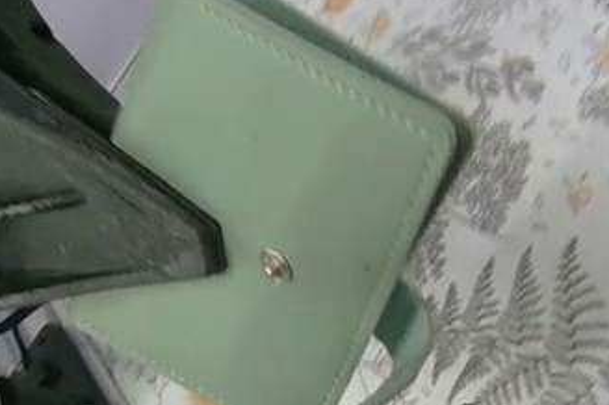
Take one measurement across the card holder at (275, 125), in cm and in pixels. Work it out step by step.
Physical span ≈ 8.3 cm
Edge pixels: (115, 126), (423, 303)
Apparent span = √((423 − 115)² + (303 − 126)²) = 355 px
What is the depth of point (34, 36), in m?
0.212
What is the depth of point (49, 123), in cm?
18.9
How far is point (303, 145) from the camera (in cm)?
16.9
